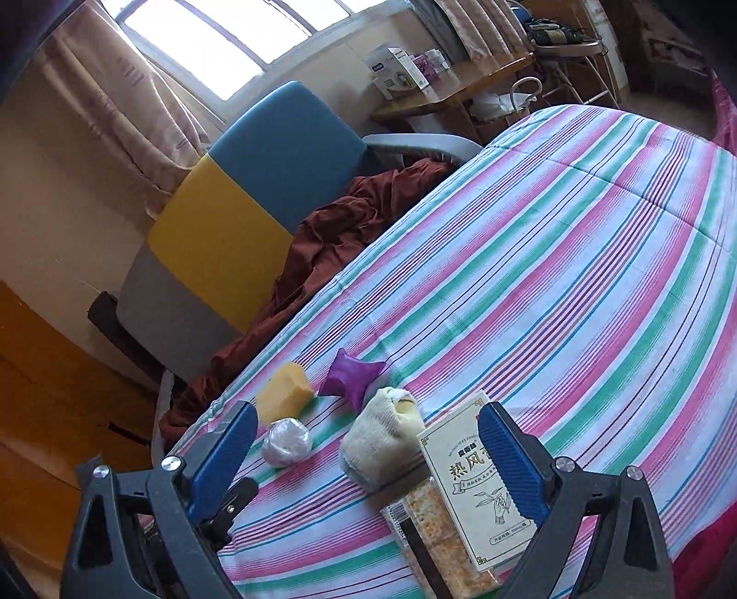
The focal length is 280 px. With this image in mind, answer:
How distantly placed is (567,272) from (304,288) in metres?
0.381

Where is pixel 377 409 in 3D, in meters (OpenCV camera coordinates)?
(0.008, 0.064, 0.202)

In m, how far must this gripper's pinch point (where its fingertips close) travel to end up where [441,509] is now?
0.102

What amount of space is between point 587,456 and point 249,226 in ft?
3.021

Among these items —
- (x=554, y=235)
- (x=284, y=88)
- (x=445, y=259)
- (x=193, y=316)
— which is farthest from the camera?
(x=193, y=316)

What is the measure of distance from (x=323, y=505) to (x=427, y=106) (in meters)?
0.904

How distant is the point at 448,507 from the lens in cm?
12.5

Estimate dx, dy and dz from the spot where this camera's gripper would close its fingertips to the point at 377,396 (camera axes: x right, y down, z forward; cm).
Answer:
(0.7, 2.1, 8.5)

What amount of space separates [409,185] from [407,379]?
0.405 metres

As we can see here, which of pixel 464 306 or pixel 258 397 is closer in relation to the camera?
pixel 464 306

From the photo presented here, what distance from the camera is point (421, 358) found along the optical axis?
0.832ft

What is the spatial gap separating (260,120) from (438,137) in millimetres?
556

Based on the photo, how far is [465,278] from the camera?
0.270m

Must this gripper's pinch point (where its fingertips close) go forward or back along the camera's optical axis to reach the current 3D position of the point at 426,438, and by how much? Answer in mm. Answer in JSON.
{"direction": "forward", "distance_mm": 29}

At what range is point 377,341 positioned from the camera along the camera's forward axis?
0.297 m

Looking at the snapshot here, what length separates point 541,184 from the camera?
10.35 inches

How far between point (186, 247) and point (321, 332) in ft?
2.373

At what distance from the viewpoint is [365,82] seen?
882 mm

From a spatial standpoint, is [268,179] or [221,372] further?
[268,179]

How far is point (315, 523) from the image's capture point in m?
0.215

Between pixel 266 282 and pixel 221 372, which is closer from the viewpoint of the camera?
pixel 221 372

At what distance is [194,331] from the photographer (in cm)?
89.9

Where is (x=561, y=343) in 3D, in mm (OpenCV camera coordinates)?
(147, 16, 177)

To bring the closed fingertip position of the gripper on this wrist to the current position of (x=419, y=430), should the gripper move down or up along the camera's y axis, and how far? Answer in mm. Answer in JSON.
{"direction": "down", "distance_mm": 40}

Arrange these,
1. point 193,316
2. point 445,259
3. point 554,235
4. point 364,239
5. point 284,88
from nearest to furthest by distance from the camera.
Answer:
point 554,235 → point 445,259 → point 364,239 → point 284,88 → point 193,316

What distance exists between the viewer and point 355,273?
1.269 ft

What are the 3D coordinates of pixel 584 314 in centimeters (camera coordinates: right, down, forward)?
(17.0, -0.6, 17.3)
